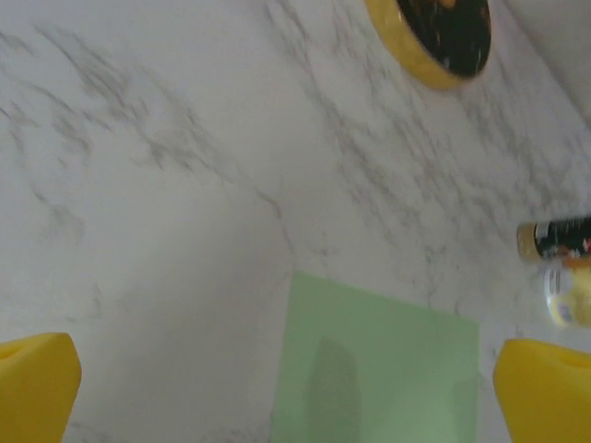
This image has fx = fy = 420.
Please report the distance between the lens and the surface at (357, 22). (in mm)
287
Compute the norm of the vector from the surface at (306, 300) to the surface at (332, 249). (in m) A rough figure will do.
0.04
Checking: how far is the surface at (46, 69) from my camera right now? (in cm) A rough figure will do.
16
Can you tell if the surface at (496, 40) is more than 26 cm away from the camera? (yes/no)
Yes.
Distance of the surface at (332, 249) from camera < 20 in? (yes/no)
Yes.
